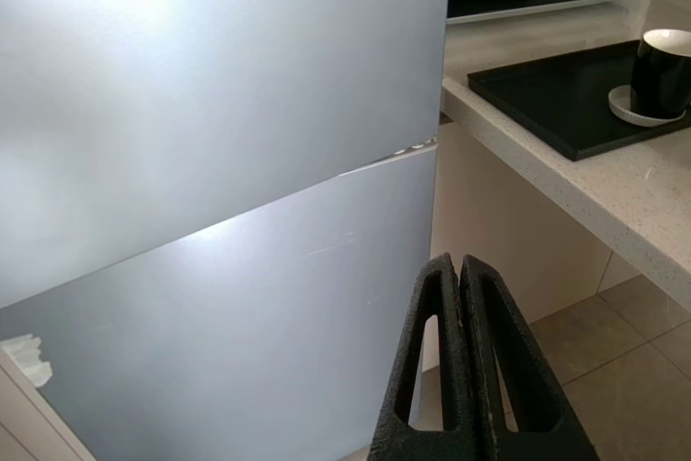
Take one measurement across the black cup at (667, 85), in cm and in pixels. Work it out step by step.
Actual size: about 11.5 cm
Opposite edges: (659, 117), (682, 31)
Apparent size = sqrt((682 - 659)^2 + (117 - 31)^2) = 89 px
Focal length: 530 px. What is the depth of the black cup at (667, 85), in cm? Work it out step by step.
Distance = focal length * actual size / apparent size = 530 * 11.5 / 89 = 68.5 cm
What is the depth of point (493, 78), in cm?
77.1
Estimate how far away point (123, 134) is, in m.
0.541
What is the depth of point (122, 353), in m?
0.717
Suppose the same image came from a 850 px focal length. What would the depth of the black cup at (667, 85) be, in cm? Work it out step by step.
Distance = focal length * actual size / apparent size = 850 * 11.5 / 89 = 109.8 cm
